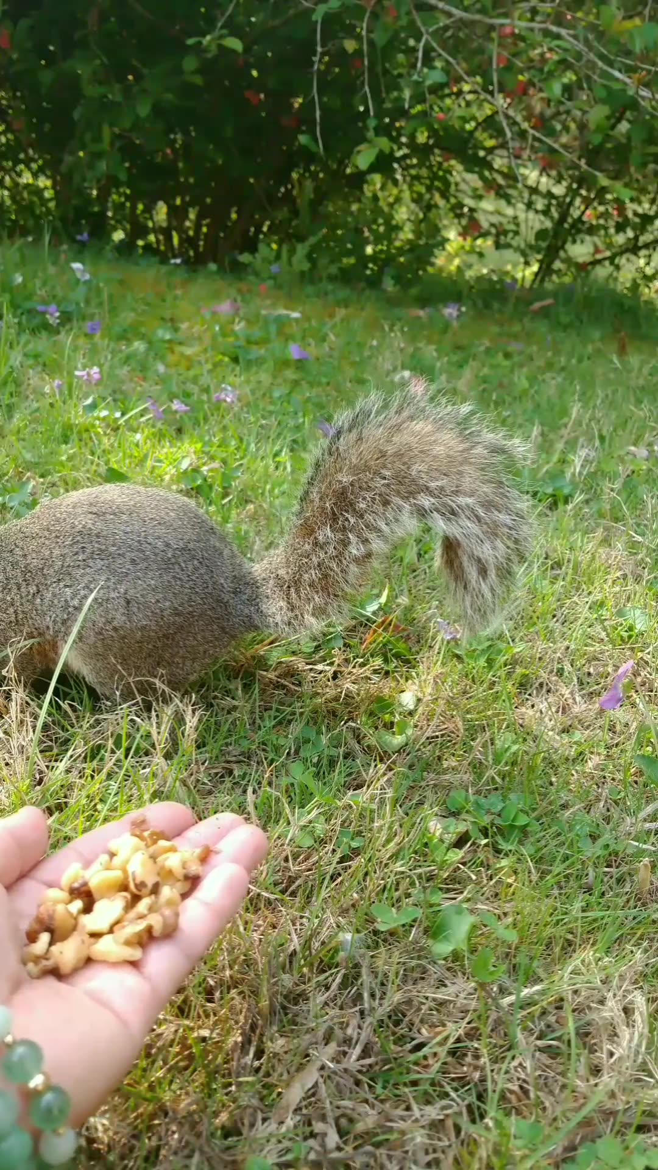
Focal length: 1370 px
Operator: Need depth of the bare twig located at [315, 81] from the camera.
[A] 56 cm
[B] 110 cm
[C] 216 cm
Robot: [C] 216 cm
